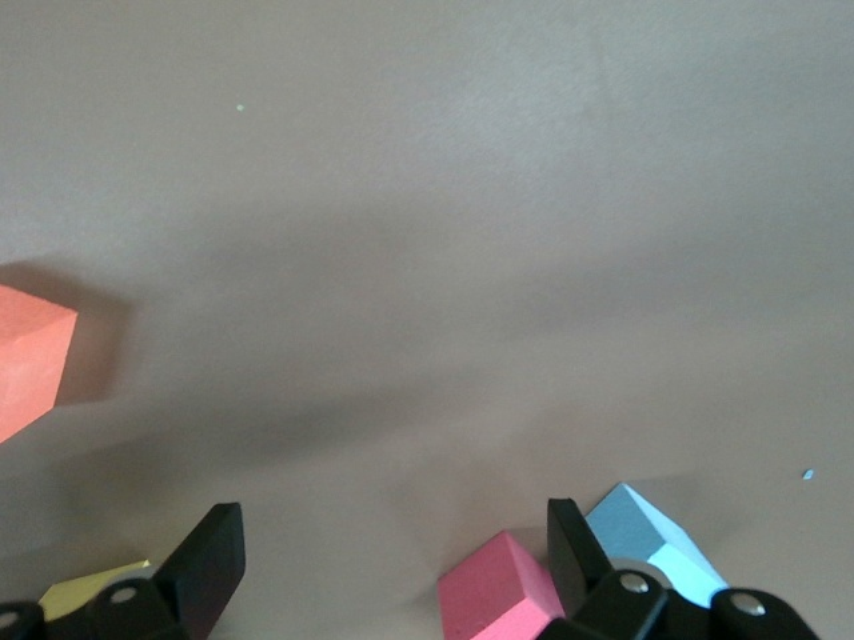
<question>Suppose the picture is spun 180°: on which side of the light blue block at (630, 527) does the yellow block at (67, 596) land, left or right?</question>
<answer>right</answer>
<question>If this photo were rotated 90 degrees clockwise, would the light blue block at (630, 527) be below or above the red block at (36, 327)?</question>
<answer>below</answer>
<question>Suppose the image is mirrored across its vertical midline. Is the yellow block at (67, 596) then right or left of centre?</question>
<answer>right</answer>
